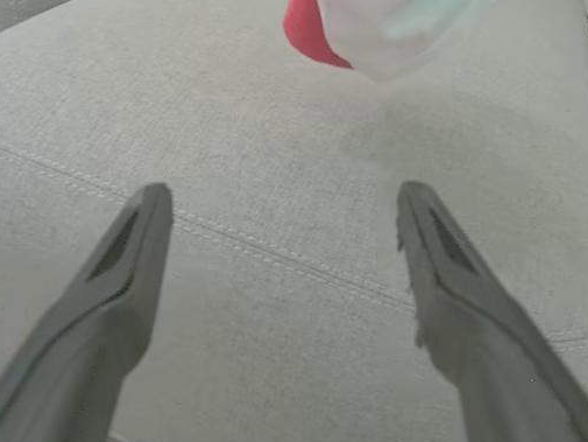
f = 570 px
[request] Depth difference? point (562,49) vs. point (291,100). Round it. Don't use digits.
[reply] eighteen centimetres
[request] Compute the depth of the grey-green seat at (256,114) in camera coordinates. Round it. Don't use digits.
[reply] forty centimetres
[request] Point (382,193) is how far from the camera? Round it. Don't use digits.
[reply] thirty-six centimetres
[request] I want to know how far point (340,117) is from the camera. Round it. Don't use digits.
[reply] forty-one centimetres
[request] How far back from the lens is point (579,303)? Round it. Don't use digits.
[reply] thirty-five centimetres
